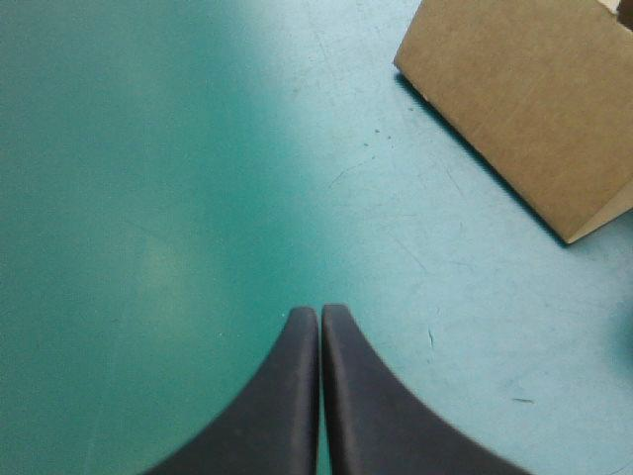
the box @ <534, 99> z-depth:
26.4 cm.
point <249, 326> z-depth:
29.1 cm.
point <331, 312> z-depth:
11.2 cm.
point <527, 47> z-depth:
25.8 cm.
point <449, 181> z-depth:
31.5 cm.
